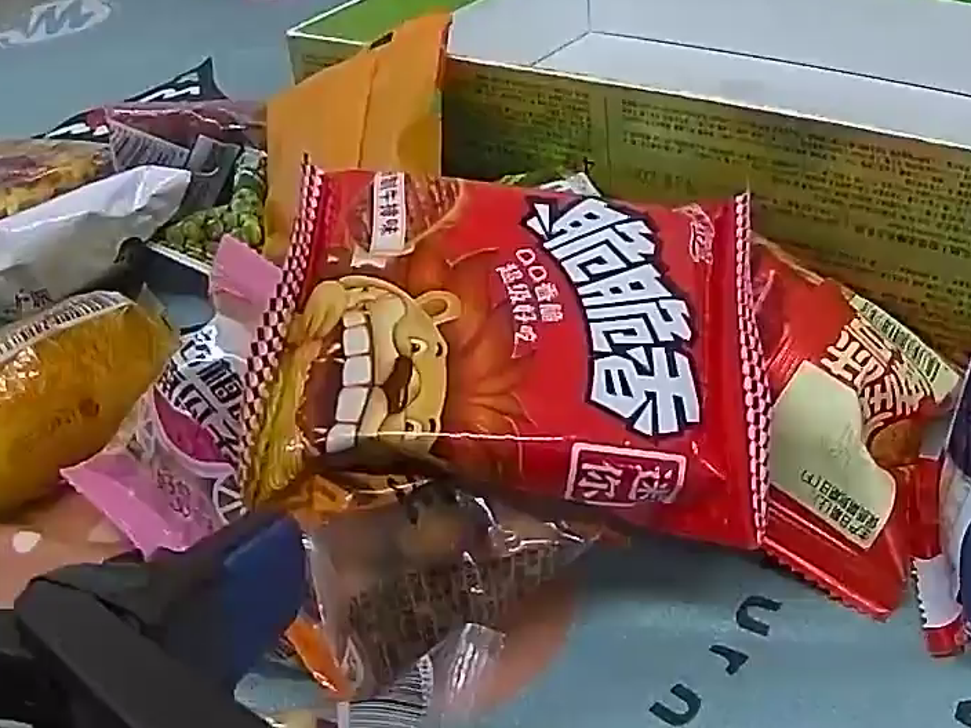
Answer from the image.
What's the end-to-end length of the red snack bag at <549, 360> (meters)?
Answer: about 0.107 m
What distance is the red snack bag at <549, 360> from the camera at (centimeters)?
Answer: about 20.3 cm
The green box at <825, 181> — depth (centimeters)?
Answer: about 27.6 cm
